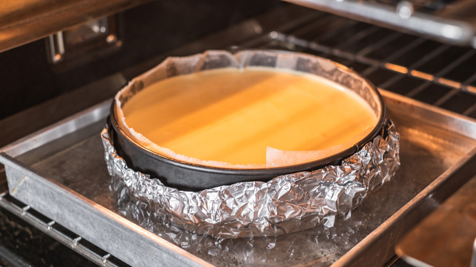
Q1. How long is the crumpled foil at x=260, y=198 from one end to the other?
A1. 245 mm.

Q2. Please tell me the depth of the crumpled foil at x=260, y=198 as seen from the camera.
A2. 732 mm.

